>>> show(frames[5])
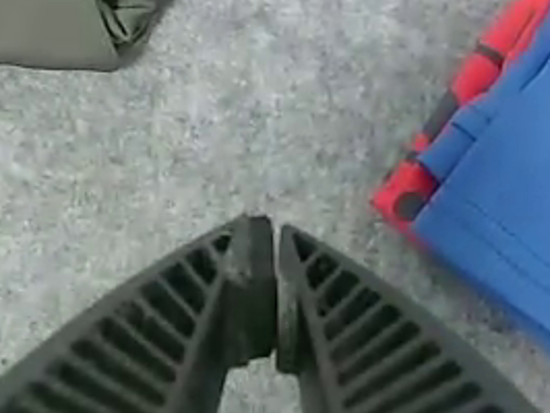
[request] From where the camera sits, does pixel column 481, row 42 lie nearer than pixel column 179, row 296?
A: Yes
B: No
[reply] B: No
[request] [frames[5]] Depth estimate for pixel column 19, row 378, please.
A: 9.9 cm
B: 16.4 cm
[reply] A: 9.9 cm
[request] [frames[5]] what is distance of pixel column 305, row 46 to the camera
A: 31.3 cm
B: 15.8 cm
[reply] A: 31.3 cm
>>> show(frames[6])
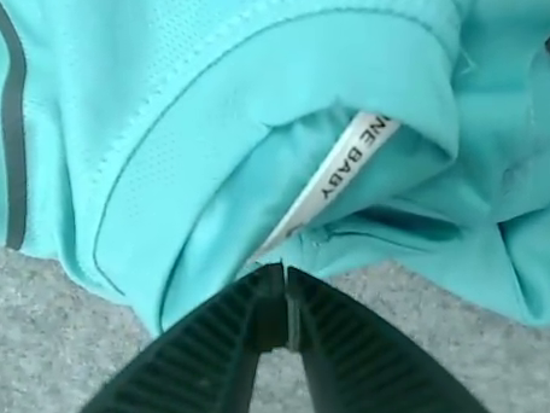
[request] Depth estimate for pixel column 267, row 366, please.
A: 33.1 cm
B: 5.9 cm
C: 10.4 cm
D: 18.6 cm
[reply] D: 18.6 cm
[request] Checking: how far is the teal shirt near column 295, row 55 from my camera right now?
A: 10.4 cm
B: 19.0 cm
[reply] A: 10.4 cm
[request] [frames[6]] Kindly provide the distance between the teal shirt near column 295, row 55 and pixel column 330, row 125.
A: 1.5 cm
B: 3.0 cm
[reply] A: 1.5 cm
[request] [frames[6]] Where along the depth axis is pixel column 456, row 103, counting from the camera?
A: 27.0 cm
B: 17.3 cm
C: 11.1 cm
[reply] C: 11.1 cm
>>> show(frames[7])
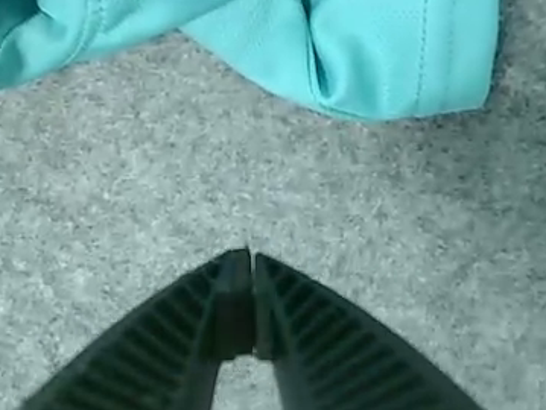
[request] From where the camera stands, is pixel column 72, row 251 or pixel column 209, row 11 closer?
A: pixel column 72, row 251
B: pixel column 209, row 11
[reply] B: pixel column 209, row 11
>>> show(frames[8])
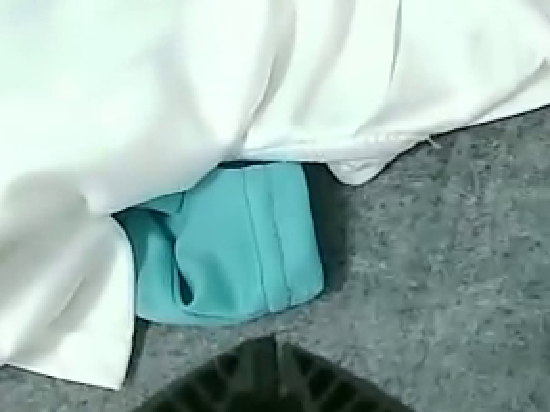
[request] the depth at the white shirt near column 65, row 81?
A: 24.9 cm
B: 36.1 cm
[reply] A: 24.9 cm
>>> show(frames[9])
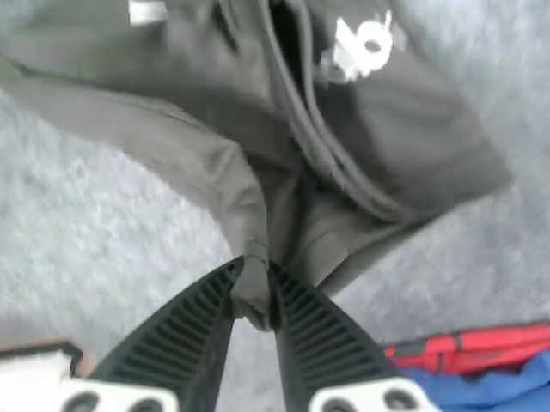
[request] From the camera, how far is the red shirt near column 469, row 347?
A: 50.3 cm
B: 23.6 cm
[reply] B: 23.6 cm
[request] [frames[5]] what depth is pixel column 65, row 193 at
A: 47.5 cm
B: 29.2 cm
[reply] B: 29.2 cm
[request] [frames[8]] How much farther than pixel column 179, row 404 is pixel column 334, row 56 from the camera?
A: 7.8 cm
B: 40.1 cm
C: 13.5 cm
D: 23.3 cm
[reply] C: 13.5 cm
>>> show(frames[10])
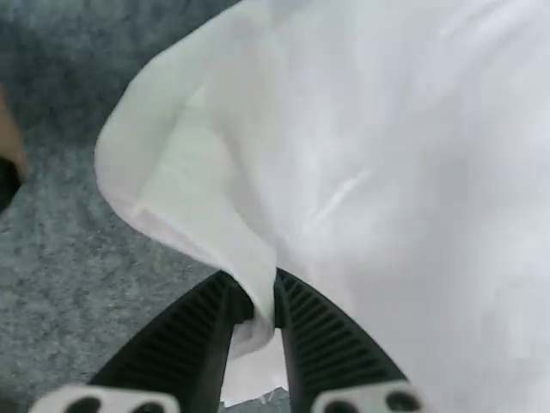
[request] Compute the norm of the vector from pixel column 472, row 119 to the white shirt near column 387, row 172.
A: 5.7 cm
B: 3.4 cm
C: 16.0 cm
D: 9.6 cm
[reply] B: 3.4 cm
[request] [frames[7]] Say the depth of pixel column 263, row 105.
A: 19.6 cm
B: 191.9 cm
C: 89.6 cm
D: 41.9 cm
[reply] A: 19.6 cm
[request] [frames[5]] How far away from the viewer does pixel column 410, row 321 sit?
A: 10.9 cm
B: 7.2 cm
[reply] A: 10.9 cm
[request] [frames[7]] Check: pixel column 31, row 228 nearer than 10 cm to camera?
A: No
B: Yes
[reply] A: No
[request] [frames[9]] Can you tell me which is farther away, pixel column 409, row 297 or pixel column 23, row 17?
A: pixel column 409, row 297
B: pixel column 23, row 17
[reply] A: pixel column 409, row 297
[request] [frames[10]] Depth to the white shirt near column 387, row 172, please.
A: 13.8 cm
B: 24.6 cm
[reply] A: 13.8 cm
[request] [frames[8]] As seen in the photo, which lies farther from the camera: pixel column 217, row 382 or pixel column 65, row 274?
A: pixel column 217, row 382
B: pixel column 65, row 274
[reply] B: pixel column 65, row 274
